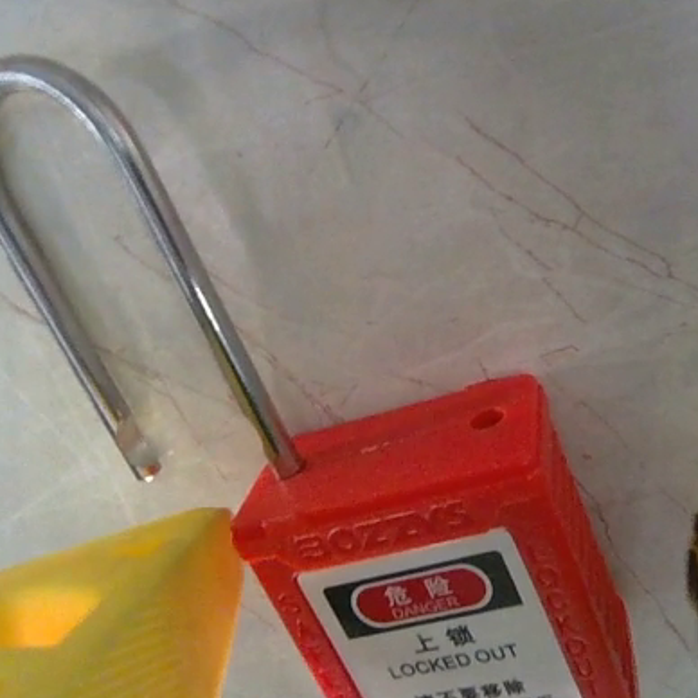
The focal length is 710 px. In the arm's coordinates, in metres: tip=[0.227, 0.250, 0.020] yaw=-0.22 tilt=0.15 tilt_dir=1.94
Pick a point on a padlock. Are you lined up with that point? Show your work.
Padlock: at (443, 567)
Going straight down, the gripper lands at: (463, 546)
Offset right in the picture ≈ -0.002 m
Offset up in the picture ≈ 0.007 m (measured parallel to the ground, though from here the point appears below the landing spot)
Picture right, in the arm's axes = (cos(yaw), sin(yaw)) = (cos(-0.22), sin(-0.22)) = (0.976, -0.218)
Picture up, in the arm's axes = (-sin(yaw), cos(yaw)) = (0.218, 0.976)
Move = offset right × picture right + offset up × picture up = -0.002 × (0.976, -0.218) + 0.007 × (0.218, 0.976) = (0.000, 0.007) m
Goal = tip + move = (0.227, 0.250) + (0.000, 0.007) = (0.227, 0.257) m
Distance to move = √(0.000² + 0.007²) = 0.007 m
Lined up (within 0.02 m)? 0.007 < 0.02, so yes
